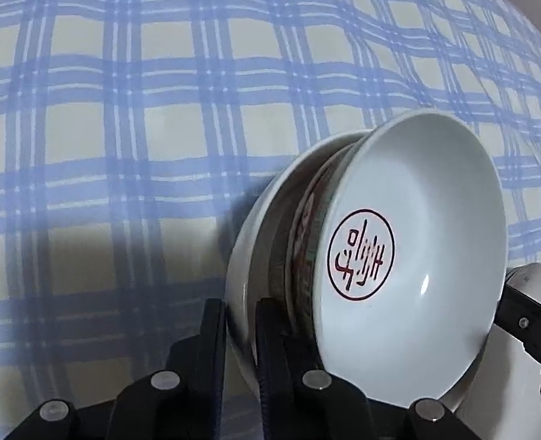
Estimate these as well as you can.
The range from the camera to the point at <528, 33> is 393 mm.
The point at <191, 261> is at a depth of 155 mm.
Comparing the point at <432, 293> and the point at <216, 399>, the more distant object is the point at <432, 293>.
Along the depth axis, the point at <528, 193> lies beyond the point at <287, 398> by 190 mm.
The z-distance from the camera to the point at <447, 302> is 160 mm.
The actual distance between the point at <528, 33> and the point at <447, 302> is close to 505 mm.
